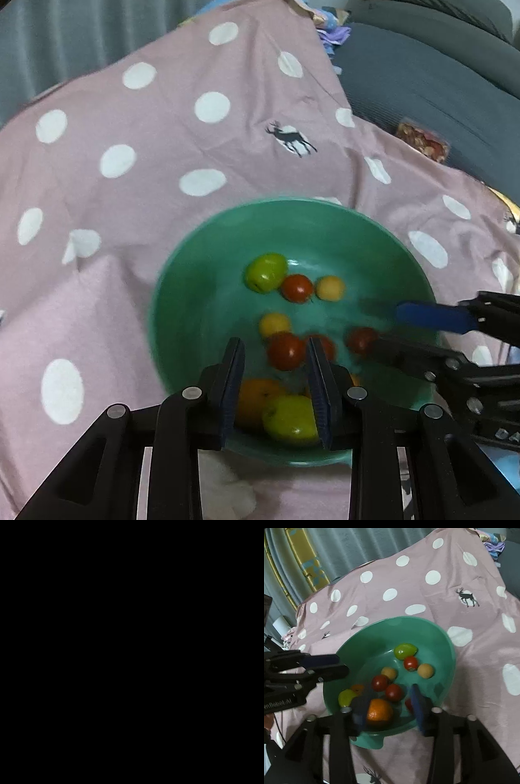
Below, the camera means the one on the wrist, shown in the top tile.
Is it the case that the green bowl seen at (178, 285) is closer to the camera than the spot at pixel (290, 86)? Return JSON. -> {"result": true}
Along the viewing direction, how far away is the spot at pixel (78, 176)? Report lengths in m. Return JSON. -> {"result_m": 0.364}
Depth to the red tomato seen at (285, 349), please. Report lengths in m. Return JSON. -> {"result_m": 0.185}
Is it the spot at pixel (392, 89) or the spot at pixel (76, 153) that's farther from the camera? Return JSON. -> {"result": "spot at pixel (392, 89)"}
